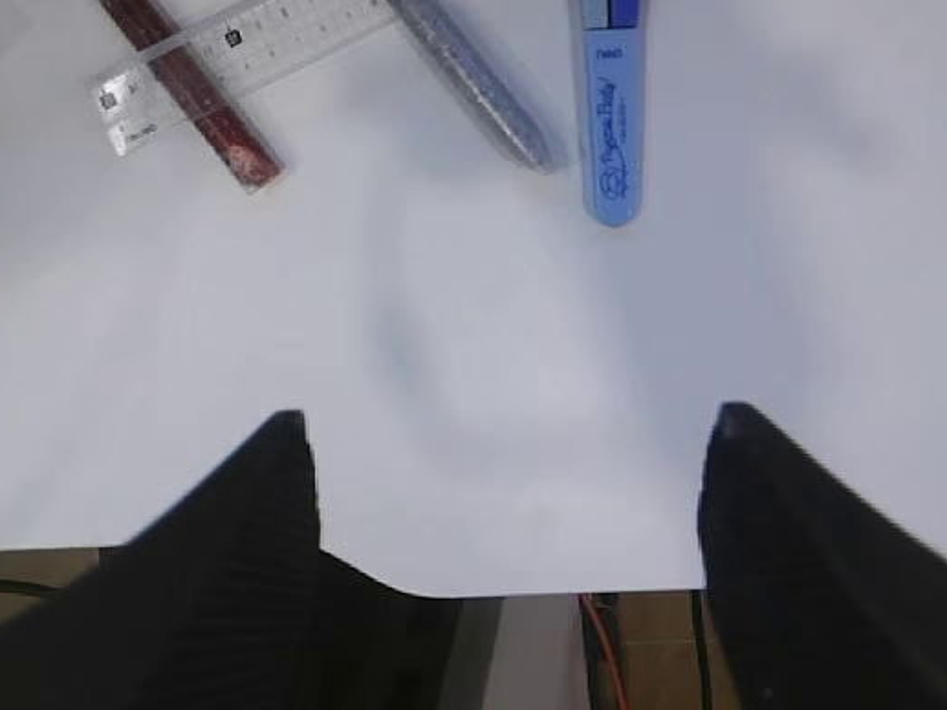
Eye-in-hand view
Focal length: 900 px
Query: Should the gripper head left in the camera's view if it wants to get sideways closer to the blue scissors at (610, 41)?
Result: no
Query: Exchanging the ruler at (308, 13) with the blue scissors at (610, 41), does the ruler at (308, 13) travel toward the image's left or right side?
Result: right
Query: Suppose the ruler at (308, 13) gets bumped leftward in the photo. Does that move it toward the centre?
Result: no
